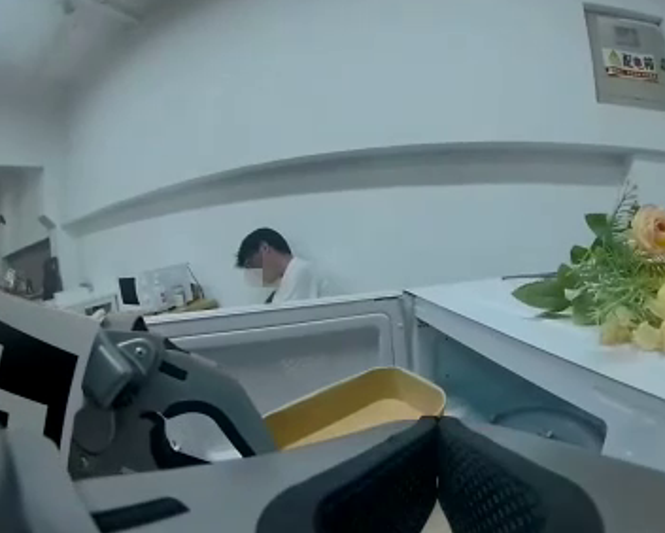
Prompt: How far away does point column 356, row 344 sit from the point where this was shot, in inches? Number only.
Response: 15.3

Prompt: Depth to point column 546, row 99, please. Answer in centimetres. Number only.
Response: 86.3

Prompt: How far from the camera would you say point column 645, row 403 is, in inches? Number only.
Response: 3.0

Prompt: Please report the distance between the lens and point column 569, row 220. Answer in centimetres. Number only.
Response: 98.9

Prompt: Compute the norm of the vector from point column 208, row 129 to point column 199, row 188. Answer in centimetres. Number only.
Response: 40.0

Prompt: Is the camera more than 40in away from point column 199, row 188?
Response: Yes.

